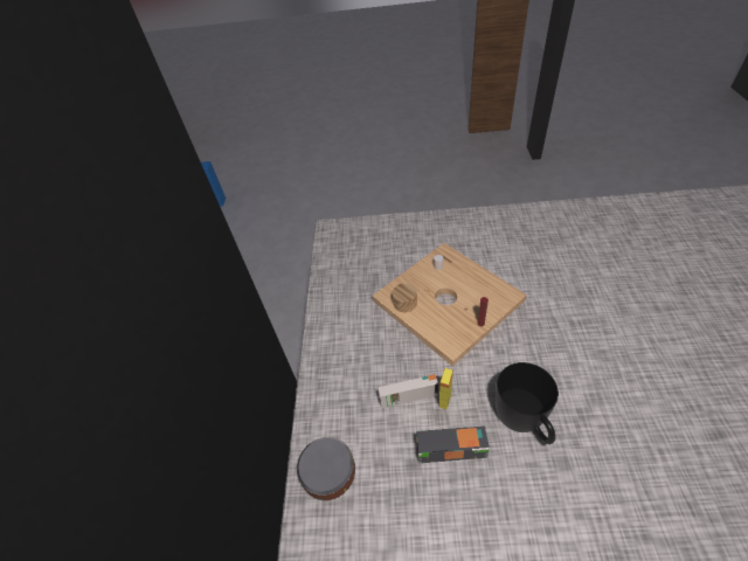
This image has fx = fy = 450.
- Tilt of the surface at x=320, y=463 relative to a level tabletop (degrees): 0
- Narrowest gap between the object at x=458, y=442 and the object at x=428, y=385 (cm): 6.8
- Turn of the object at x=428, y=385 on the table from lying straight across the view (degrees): 11
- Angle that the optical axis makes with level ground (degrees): 48
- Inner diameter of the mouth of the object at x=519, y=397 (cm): 8.5
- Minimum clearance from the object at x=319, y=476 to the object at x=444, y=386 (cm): 16.2
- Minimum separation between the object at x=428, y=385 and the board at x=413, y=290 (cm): 5.1
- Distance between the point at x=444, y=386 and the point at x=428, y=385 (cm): 4.7
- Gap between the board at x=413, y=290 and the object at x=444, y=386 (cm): 5.5
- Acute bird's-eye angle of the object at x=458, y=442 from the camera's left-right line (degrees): 3
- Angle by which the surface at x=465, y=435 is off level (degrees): 0
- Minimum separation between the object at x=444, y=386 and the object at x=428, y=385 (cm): 0.8
